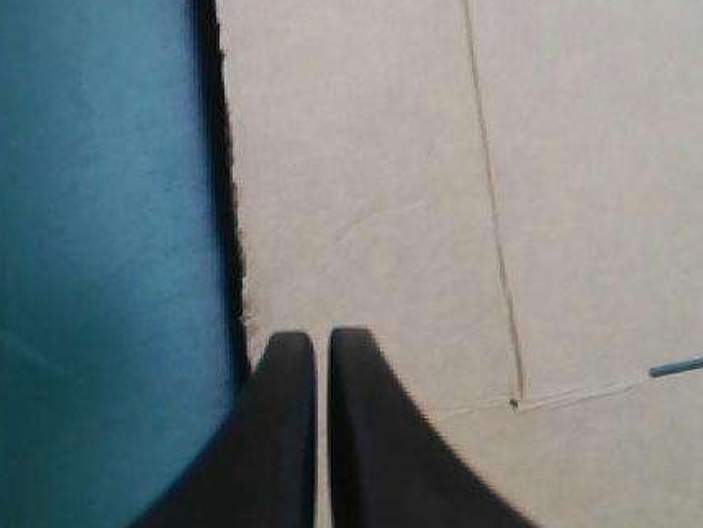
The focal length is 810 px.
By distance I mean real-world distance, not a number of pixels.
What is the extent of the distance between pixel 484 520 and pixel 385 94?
22.2cm

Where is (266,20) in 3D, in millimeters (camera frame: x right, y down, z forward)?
(-28, -81, 263)

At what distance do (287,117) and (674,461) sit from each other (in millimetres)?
199

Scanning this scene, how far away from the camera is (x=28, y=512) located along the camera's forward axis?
9.29 inches

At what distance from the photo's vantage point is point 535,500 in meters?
0.304

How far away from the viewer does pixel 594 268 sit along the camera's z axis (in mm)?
315

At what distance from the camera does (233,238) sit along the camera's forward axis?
0.259 m

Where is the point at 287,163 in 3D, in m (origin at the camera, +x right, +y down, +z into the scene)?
(-0.021, -0.033, 0.266)

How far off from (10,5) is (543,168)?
193mm

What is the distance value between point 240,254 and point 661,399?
176 millimetres

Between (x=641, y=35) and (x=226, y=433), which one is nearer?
(x=226, y=433)

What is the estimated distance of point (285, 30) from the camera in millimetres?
266

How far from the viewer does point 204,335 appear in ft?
0.837

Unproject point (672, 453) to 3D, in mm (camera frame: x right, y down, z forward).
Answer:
(122, 71, 327)

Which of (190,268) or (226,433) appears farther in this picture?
(190,268)

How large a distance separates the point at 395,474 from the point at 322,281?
0.191m

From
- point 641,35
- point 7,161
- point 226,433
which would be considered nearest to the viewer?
point 226,433

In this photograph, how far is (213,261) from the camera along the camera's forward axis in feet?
0.840

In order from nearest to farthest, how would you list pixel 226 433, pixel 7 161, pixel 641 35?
pixel 226 433 < pixel 7 161 < pixel 641 35

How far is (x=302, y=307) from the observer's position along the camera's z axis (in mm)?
268

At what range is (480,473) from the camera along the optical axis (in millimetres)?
295

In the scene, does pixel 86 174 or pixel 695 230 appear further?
pixel 695 230

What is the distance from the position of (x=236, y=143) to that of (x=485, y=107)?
9.6cm
